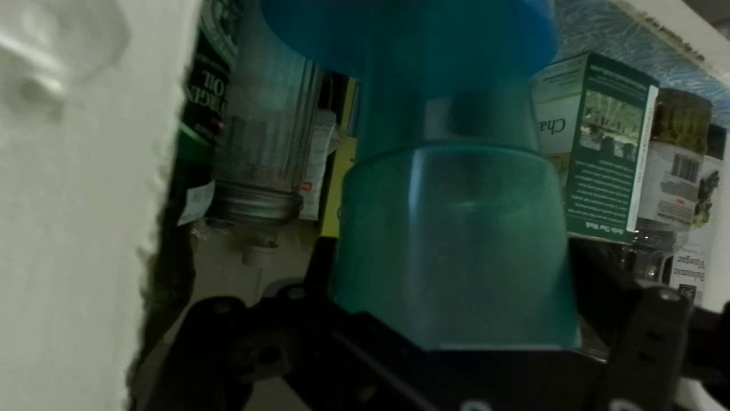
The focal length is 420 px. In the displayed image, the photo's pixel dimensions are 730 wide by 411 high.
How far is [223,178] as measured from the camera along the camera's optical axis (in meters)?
0.204

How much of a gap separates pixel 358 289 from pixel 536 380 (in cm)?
5.9

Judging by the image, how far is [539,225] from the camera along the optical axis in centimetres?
13.1

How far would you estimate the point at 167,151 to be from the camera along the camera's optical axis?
88mm

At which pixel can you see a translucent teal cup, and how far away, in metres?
[457,245], 0.125 metres

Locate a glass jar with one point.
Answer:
(265, 125)

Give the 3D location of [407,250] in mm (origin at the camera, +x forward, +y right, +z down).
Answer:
(126, 12, 13)

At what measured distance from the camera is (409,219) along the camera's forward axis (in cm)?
12.7

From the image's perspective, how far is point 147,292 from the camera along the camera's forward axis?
0.291 feet

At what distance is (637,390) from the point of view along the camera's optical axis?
73 mm

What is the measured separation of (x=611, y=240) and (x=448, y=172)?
19.4cm

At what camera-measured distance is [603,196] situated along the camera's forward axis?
262 millimetres

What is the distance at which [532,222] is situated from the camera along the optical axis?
5.11 inches

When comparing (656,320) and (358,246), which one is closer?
(656,320)

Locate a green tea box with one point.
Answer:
(613,148)

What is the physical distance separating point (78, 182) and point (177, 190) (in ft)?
0.246

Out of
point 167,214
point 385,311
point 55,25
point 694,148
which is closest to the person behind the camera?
point 55,25

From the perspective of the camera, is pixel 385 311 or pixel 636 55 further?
pixel 636 55

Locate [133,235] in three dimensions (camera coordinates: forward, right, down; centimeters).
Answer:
(8.6, -4.8, 0.6)

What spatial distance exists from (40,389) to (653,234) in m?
0.327
